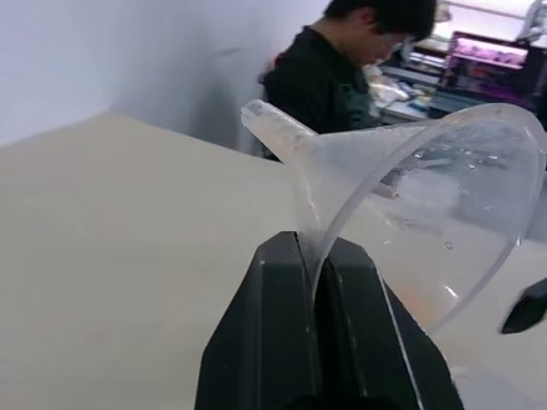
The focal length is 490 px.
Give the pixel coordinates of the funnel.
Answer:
[436,210]

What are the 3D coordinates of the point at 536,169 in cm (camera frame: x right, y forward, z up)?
(6.1, 11.3, 0.8)

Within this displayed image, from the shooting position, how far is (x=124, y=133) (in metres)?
0.793

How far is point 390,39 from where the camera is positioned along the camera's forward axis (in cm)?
106.9

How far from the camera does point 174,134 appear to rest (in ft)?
2.697

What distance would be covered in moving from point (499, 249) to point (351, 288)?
0.075m

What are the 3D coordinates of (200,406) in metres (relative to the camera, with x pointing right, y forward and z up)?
(-0.009, 0.062, -0.026)

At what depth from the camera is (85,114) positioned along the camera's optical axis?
0.808m

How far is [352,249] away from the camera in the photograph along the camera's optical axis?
81mm

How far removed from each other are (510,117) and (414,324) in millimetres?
59

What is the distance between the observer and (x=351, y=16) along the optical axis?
1.059 m

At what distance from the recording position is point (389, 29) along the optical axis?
1.046 meters

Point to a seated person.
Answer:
(349,60)

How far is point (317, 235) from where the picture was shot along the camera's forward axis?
0.264 feet
